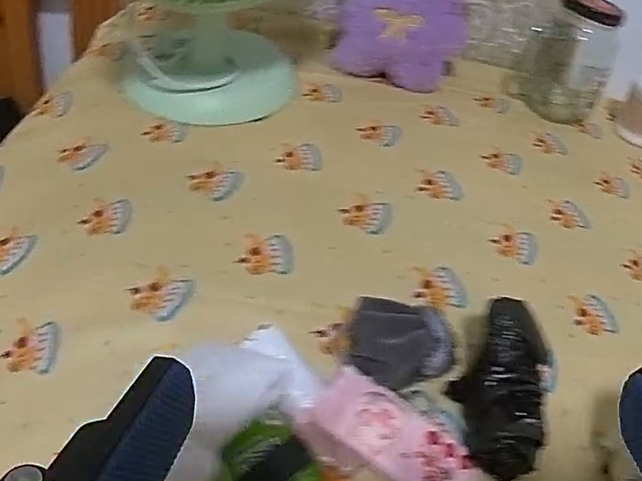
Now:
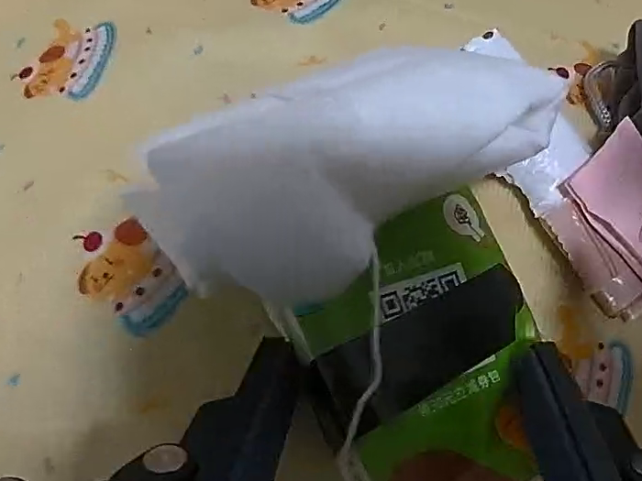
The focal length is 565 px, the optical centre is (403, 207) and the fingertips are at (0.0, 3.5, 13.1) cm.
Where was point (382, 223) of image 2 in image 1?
[218, 450]
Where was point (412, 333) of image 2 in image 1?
out of view
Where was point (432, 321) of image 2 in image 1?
[255, 474]
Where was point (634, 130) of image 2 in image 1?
[353, 369]
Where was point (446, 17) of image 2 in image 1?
[250, 306]
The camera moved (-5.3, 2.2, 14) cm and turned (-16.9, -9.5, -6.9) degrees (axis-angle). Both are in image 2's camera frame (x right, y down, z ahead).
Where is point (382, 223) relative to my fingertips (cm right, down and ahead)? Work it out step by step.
In image 1: (218, 450)
Lens distortion: too large to triangulate
Estimated depth ≈ 12.0 cm
Right of the camera = (x − centre x) × depth ÷ focal length = (382 − 403) × 12.0 ÷ 565 = -0.4 cm
Down from the camera = (y − centre y) × depth ÷ focal length = (223 − 207) × 12.0 ÷ 565 = 0.3 cm
From the fingertips = (right, down, depth) − fingertips = (-0.4, 0.3, 12.0) − (0.0, 3.5, 13.1) = (-0.4, -3.2, -1.1) cm
If I closed now, would that point be between the fingertips? no
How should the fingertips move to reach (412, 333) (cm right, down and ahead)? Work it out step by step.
In image 1: out of view, so can't triangulate
Estimated depth ≈ 11.2 cm
Right of the camera = (x − centre x) × depth ÷ focal length = (412 − 403) × 11.2 ÷ 565 = 0.2 cm
Down from the camera = (y − centre y) × depth ÷ focal length = (333 − 207) × 11.2 ÷ 565 = 2.5 cm
From the fingertips = (right, down, depth) − fingertips = (0.2, 2.5, 11.2) − (0.0, 3.5, 13.1) = (0.2, -1.0, -1.9) cm
If I closed now, would that point be between the fingertips? maybe
